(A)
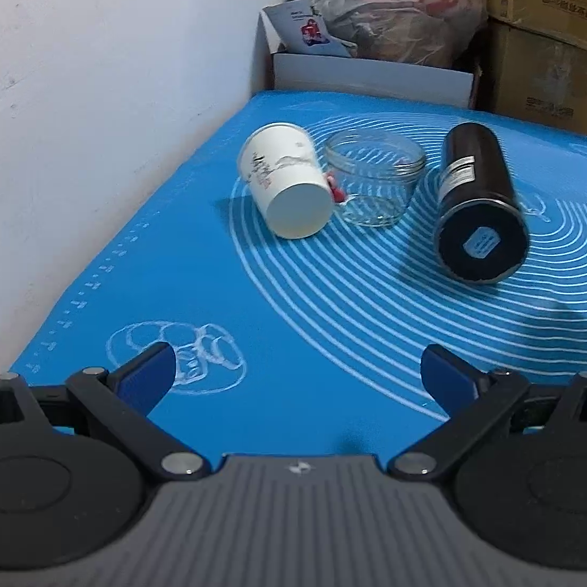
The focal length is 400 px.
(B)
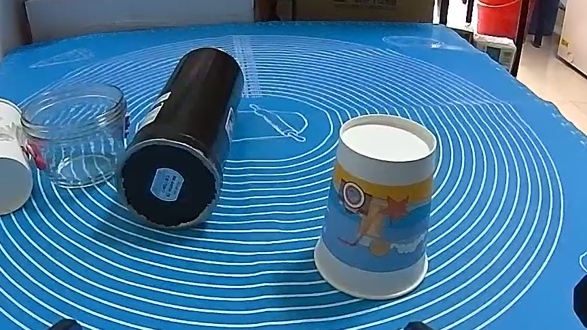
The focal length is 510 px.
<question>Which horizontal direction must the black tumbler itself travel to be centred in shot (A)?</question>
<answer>Left.</answer>
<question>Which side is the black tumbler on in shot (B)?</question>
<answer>Left.</answer>
